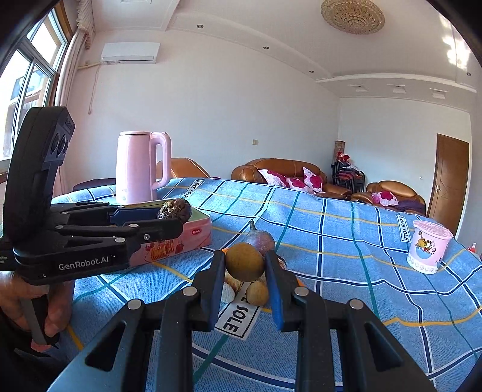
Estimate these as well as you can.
If you widened the canvas to add room next to the brown fruit near (245, 263) on the side away from the pink kettle, which edge would you extend, right or left?
Answer:
Right.
In a top-bottom mirrored copy of this photo, which side shows the pink kettle, left or right?
Answer:
Left.
